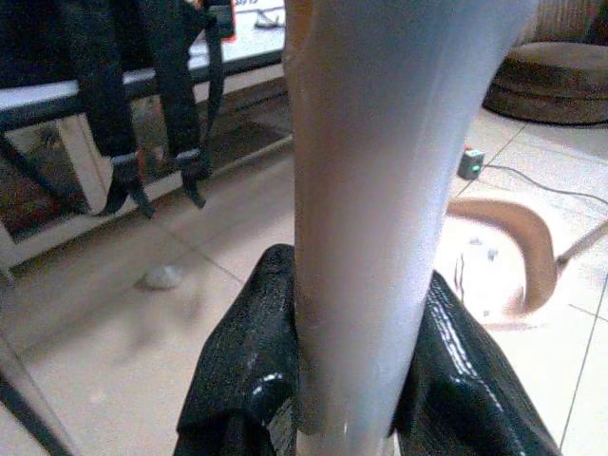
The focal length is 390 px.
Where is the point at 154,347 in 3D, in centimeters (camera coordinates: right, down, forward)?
(-35.9, 27.9, 91.2)

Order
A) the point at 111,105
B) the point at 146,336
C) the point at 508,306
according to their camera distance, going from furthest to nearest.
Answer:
1. the point at 146,336
2. the point at 508,306
3. the point at 111,105

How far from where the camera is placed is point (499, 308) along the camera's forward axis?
60.9 centimetres

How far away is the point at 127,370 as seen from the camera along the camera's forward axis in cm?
87.1

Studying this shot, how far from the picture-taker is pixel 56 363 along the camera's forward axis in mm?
888

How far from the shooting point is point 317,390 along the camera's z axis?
67 millimetres

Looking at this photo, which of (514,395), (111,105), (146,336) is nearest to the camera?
(514,395)

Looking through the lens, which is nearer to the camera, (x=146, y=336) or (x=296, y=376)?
(x=296, y=376)

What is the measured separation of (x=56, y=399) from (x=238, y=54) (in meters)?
0.796

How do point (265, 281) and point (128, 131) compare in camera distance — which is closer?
point (265, 281)

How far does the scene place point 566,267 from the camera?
56.6 centimetres

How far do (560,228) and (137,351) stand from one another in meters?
0.892

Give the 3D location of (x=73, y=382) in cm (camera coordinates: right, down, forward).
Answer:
(-51.5, 33.9, 85.4)

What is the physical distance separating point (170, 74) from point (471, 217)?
0.538 metres

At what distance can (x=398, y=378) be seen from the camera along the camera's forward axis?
0.065m

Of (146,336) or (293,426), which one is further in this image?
(146,336)

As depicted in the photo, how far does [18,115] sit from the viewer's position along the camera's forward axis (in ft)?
1.363

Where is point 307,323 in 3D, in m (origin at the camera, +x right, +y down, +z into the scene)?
(0.000, 0.015, 0.062)

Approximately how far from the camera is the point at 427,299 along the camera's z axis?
0.220 feet

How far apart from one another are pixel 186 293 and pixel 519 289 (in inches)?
31.06

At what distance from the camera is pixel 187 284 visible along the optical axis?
1.069 metres

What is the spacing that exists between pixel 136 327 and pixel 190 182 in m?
0.612

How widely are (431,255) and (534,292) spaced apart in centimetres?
64.8
